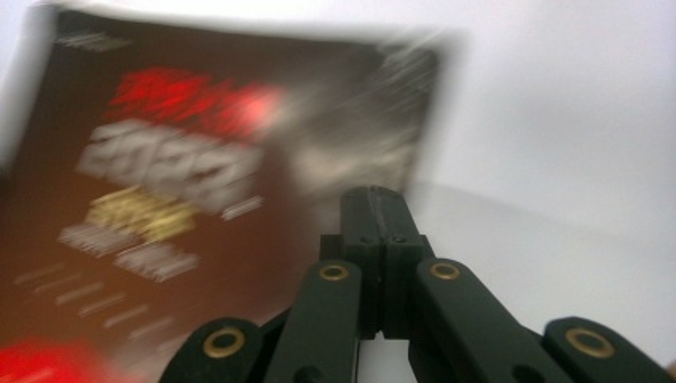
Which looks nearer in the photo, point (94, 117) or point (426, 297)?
point (426, 297)

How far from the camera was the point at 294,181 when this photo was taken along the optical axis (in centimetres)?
12.5

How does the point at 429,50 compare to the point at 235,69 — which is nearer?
the point at 429,50

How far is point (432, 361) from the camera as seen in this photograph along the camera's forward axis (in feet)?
0.216

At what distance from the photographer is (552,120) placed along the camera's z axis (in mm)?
110

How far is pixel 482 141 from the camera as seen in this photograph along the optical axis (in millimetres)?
114

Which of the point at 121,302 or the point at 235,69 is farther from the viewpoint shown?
the point at 235,69

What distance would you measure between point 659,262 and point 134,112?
196 mm

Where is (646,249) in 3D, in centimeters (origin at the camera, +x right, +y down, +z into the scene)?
(8.4, 1.6, 9.4)

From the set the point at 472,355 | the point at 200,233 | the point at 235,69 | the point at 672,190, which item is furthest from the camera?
the point at 235,69

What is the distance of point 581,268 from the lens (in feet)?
0.315

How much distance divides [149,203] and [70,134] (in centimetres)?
6.8

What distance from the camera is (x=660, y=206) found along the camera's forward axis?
96 millimetres

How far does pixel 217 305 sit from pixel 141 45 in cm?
13.9

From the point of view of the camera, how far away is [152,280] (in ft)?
0.366

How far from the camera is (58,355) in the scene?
4.37 inches

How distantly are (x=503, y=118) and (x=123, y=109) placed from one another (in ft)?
0.523

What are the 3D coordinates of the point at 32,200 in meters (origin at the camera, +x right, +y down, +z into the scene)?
(-0.137, 0.004, 0.155)

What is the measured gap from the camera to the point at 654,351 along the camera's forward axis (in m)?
0.087

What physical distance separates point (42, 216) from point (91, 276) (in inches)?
2.17

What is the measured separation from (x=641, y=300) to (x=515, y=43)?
3.46 inches

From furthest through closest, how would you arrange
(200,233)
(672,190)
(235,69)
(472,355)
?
(235,69) → (200,233) → (672,190) → (472,355)

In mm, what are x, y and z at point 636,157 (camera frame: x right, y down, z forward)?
(88, -10, 101)
